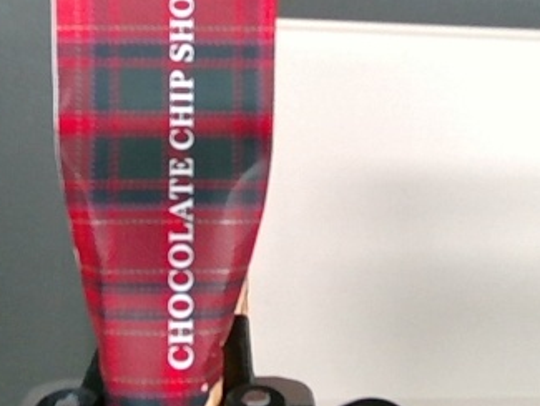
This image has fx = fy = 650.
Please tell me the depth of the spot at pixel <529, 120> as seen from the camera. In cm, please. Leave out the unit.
43.7
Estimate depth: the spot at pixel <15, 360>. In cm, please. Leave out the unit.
41.7
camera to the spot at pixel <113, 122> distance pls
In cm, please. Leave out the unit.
10.6
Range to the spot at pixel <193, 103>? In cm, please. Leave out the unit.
10.7
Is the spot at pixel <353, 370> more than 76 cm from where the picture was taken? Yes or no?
No.
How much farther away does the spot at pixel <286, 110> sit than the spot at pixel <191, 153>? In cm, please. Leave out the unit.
29.9
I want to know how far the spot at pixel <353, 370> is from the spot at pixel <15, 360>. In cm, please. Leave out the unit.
22.2
